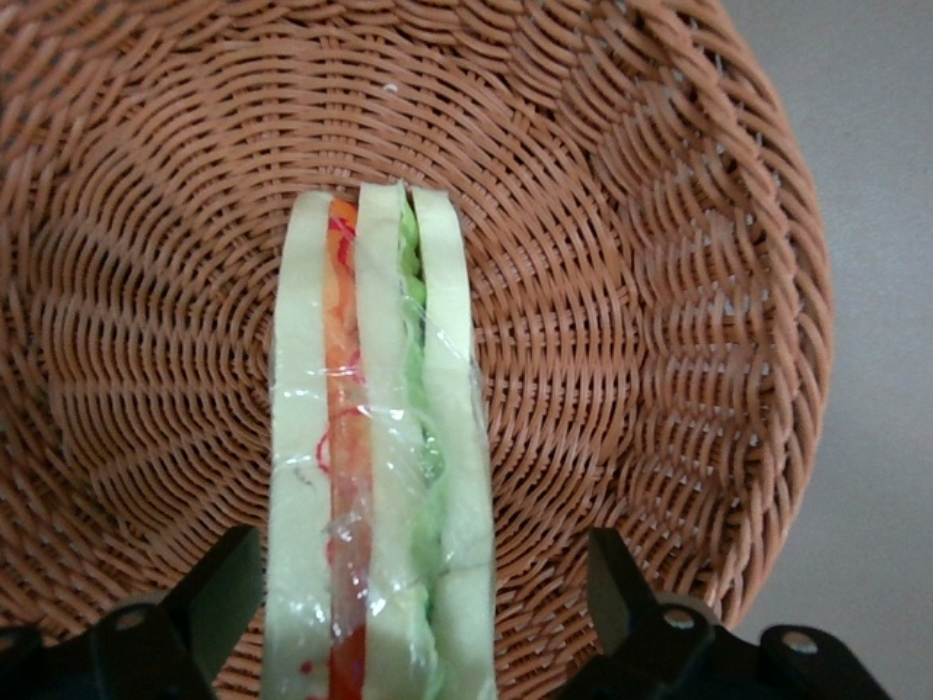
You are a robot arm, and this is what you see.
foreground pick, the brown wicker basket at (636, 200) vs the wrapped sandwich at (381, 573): wrapped sandwich
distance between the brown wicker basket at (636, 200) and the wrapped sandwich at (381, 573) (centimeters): 13.2
